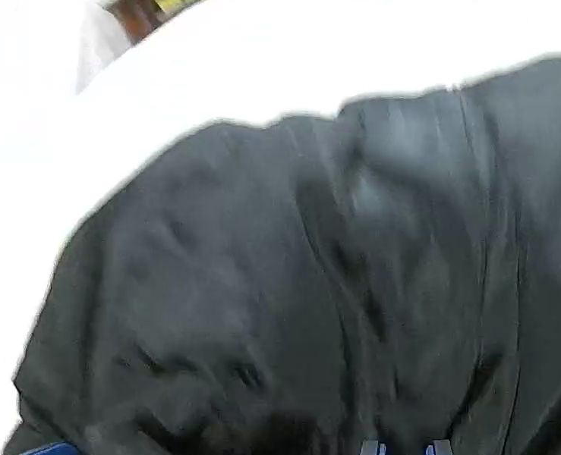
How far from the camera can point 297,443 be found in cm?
12.5

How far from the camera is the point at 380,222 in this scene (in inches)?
6.06

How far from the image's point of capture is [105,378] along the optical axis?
0.545 feet

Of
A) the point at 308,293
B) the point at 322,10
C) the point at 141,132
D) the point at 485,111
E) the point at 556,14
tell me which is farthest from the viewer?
the point at 322,10

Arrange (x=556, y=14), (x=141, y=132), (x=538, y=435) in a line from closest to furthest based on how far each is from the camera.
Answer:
1. (x=538, y=435)
2. (x=556, y=14)
3. (x=141, y=132)

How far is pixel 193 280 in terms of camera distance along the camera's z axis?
17.1 centimetres

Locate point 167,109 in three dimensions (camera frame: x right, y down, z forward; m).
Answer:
(-0.150, -0.156, 0.584)

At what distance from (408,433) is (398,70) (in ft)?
1.216

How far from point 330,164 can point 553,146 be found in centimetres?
8.3

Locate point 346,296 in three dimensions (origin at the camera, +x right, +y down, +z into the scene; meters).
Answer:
(0.021, 0.022, 0.144)

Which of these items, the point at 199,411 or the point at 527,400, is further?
the point at 199,411

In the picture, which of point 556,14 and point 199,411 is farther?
point 556,14

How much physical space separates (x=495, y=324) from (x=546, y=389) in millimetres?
24

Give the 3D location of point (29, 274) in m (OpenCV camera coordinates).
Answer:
(-0.262, 0.030, 0.433)

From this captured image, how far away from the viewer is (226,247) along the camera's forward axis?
0.571ft

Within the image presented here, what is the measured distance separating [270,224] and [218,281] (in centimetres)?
2.7

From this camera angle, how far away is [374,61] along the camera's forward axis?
1.476ft

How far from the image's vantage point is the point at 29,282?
1.378 ft

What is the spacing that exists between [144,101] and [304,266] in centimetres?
59.1

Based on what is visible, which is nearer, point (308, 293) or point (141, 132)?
point (308, 293)

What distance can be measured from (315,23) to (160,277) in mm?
552

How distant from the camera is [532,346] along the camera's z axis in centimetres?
11.3

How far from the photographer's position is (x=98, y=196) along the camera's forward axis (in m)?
0.472
